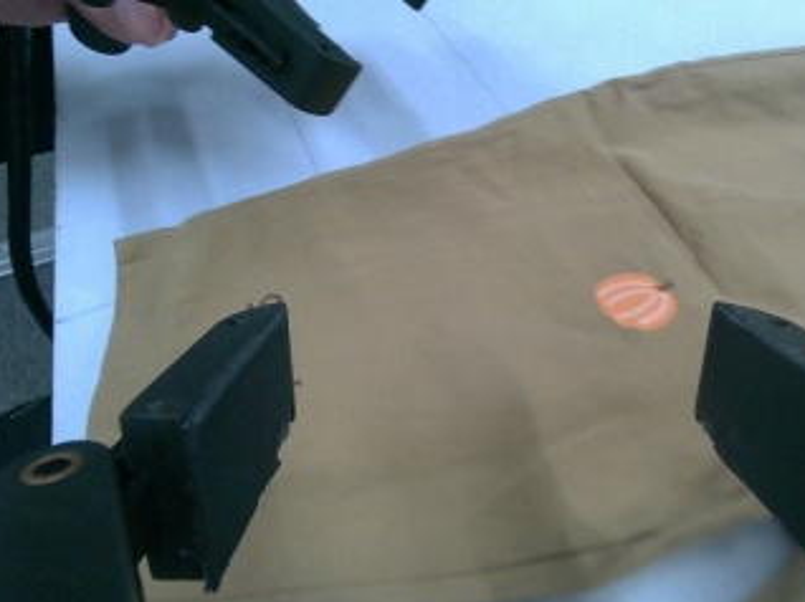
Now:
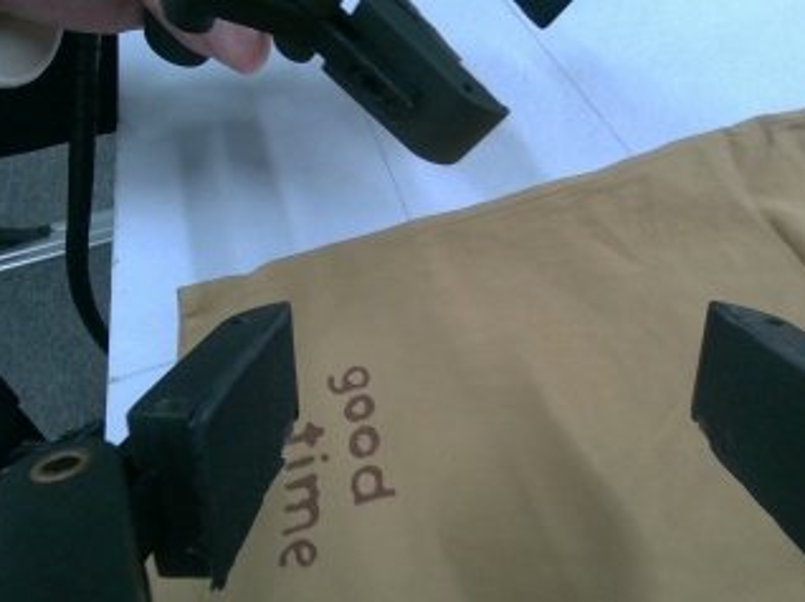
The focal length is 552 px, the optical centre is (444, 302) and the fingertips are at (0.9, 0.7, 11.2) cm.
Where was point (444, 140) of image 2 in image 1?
[315, 93]
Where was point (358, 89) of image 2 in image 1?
[239, 52]
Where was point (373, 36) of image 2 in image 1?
[244, 7]
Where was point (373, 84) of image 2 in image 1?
[250, 47]
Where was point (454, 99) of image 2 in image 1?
[315, 57]
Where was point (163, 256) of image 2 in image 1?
[100, 218]
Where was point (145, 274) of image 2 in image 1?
[85, 235]
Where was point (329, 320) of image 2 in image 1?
[248, 261]
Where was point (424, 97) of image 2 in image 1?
[292, 56]
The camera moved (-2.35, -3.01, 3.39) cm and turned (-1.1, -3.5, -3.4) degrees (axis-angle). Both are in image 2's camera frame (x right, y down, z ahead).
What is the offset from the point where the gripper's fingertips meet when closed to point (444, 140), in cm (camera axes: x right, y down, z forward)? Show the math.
Same point in image 1: (315, 93)
Lens distortion: small
Without the rotation = (315, 93) rotated by (1.1, 3.5, 3.4) degrees = (362, 77)
Shift in x = 362 - 444 = -82 px
Pixels from centre = 362 - 444 = -82 px
Depth = (focal length · move right - pixels from centre · move ahead) / shift = (552 · (-2.35) - (-82) · 3.39) / (-82) = (-1297.2 - (-277.98)) / (-82) = -1019.22 / (-82) = 12.4 cm
Right of the camera = (x - centre x) · depth / focal length = (444 - 444) · 12.4 / 552 = 0.0 cm
Down from the camera = (y - centre y) · depth / focal length = (140 - 302) · 12.4 / 552 = -3.6 cm
Offset = (right, down, depth) - fingertips = (0.0, -3.6, 12.4) - (0.9, 0.7, 11.2) = (-0.9, -4.3, 1.2) cm
Between the fingers? no
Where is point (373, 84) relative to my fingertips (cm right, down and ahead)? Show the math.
Same point in image 1: (250, 47)
Lens distortion: small
Without the rotation = (250, 47) rotated by (1.1, 3.5, 3.4) degrees = (301, 29)
Shift in x = 301 - 373 = -72 px
Pixels from centre = 301 - 444 = -143 px
Depth = (focal length · move right - pixels from centre · move ahead) / shift = (552 · (-2.35) - (-143) · 3.39) / (-72) = (-1297.2 - (-484.77)) / (-72) = -812.43 / (-72) = 11.3 cm
Right of the camera = (x - centre x) · depth / focal length = (373 - 444) · 11.3 / 552 = -1.5 cm
Down from the camera = (y - centre y) · depth / focal length = (84 - 302) · 11.3 / 552 = -4.5 cm
Offset = (right, down, depth) - fingertips = (-1.5, -4.5, 11.3) - (0.9, 0.7, 11.2) = (-2.4, -5.2, 0.1) cm
Between the fingers? no
